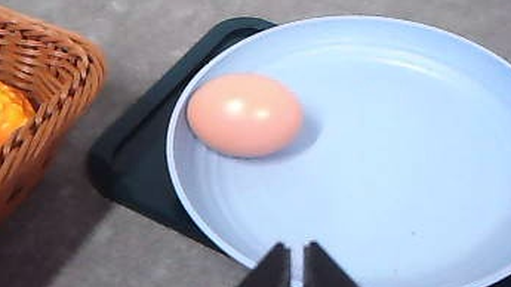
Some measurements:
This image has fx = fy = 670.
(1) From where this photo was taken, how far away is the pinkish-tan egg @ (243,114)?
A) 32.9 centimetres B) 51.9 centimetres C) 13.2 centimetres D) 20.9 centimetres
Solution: A
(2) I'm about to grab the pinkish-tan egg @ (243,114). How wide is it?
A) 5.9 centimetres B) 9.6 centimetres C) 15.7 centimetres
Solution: A
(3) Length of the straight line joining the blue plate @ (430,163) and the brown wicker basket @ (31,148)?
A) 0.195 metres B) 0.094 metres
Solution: A
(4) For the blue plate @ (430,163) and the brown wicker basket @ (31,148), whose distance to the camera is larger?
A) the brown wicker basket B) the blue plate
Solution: B
